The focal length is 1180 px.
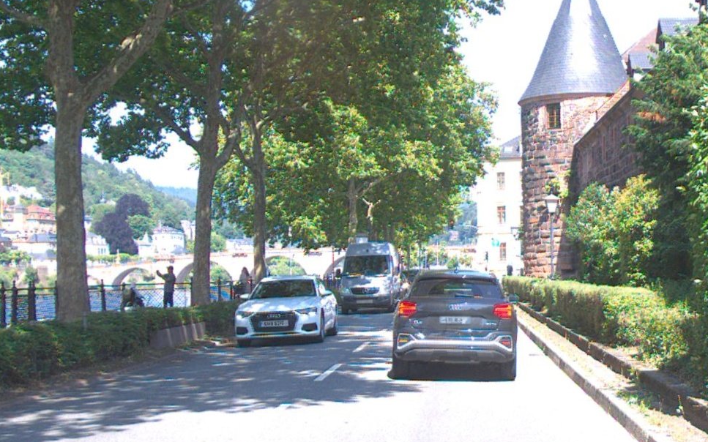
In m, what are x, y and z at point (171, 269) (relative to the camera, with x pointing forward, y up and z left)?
(43.90, -1.71, 6.52)

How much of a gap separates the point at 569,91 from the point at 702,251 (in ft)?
208

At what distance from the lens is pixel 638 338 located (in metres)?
17.5

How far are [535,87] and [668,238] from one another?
36.0m

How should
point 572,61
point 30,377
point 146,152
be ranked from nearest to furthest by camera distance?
point 30,377, point 146,152, point 572,61

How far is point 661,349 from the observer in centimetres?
1489

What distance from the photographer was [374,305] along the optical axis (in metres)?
43.5

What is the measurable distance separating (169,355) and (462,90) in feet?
180

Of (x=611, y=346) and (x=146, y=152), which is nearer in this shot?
(x=611, y=346)

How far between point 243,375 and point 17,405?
390cm

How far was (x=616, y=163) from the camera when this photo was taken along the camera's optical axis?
5738cm

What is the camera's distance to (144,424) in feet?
40.4

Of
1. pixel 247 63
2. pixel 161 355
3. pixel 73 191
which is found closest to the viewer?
pixel 161 355

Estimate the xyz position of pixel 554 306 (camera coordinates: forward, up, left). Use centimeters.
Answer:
(2920, -203, -501)

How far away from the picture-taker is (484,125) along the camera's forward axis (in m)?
76.0

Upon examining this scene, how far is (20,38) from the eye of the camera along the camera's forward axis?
110ft

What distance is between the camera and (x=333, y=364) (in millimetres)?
19523

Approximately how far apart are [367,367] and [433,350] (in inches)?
113

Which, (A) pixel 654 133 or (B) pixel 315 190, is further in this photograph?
(B) pixel 315 190

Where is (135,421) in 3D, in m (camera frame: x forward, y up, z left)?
(12.66, -2.00, 2.26)

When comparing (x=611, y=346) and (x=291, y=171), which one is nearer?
(x=611, y=346)

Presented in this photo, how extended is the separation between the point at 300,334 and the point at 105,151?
25.8 meters

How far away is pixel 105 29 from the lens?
133 feet
